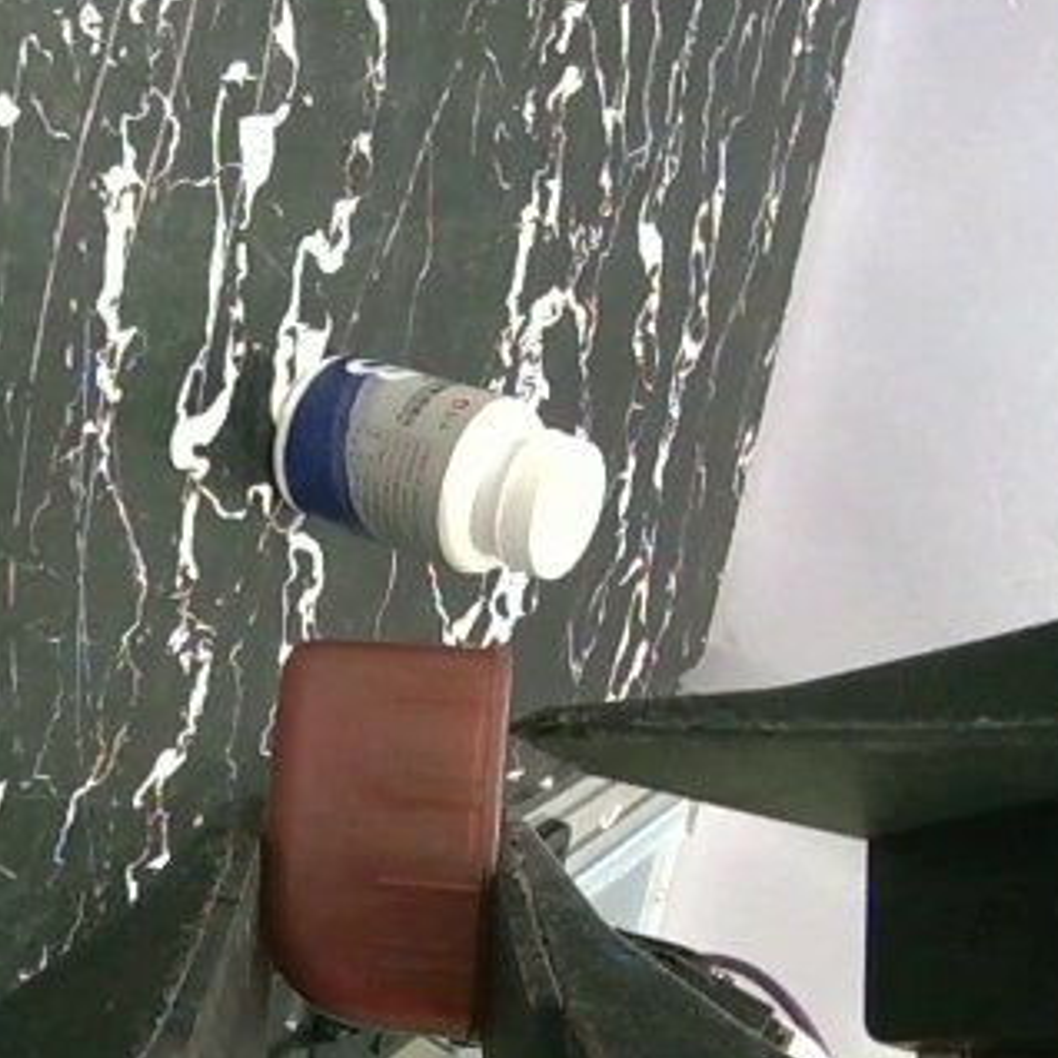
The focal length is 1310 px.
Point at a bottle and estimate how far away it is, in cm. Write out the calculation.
Pixel: (450, 470)
Endpoints: (278, 414), (597, 520)
Span in the image = sqrt((597 - 278)^2 + (520 - 414)^2) = 336 px
True span ≈ 9.7 cm
Depth = focal length * true span / span in the image = 1310 * 9.7 / 336 = 37.8 cm
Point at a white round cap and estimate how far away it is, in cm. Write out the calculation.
Pixel: (553, 494)
Endpoints: (525, 569), (574, 438)
Span in the image = sqrt((574 - 525)^2 + (569 - 438)^2) = 140 px
True span ≈ 3.8 cm
Depth = focal length * true span / span in the image = 1310 * 3.8 / 140 = 35.6 cm
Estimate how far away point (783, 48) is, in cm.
57.6
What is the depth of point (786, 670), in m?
0.764
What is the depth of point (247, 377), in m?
0.365
